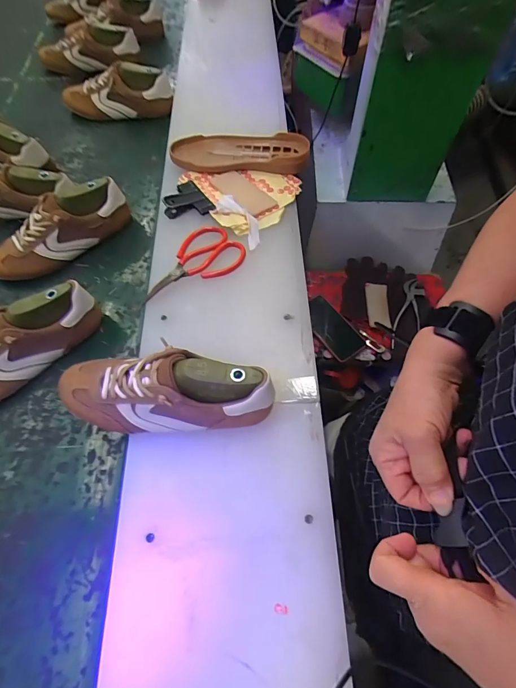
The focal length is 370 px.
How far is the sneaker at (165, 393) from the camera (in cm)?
44.0
